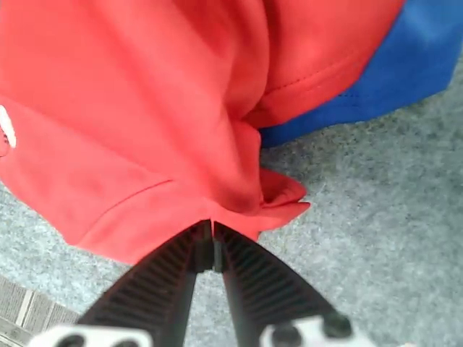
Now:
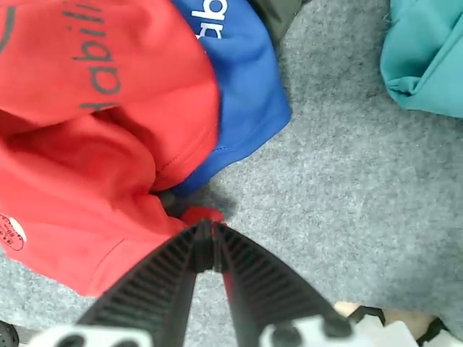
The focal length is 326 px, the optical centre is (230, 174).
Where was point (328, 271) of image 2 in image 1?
[409, 302]
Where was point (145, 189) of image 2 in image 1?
[240, 114]
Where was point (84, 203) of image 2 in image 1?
[181, 86]
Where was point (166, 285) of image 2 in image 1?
on the gripper
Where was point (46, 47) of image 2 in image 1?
out of view
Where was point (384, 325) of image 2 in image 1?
out of view
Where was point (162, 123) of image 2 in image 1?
[309, 12]
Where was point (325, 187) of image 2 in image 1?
[451, 193]
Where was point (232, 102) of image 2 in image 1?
[408, 22]
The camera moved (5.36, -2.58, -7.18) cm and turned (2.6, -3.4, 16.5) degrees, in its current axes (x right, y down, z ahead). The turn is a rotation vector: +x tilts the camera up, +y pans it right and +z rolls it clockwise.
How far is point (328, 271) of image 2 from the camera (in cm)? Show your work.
Same point in image 1: (409, 302)
Lens distortion: small
Corrected for the turn = (409, 302) rotated by (-2.6, 3.4, -16.5) degrees = (471, 262)
Parallax in x = 471 - 328 = 143 px
Pixels from centre = 471 - 230 = 241 px
Depth = (focal length · move right - pixels from centre · move ahead) / parallax = (326 · 5.36 - 241 · (-7.18)) / 143 = (1747.36 - (-1730.38)) / 143 = 3477.74 / 143 = 24.3 cm
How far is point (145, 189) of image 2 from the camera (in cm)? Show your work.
Same point in image 1: (240, 114)
Lens distortion: small
Corrected for the turn = (240, 114) rotated by (-2.6, 3.4, -16.5) degrees = (244, 126)
Parallax in x = 244 - 145 = 99 px
Pixels from centre = 244 - 230 = 14 px
Depth = (focal length · move right - pixels from centre · move ahead) / parallax = (326 · 5.36 - 14 · (-7.18)) / 99 = (1747.36 - (-100.52)) / 99 = 1847.88 / 99 = 18.7 cm
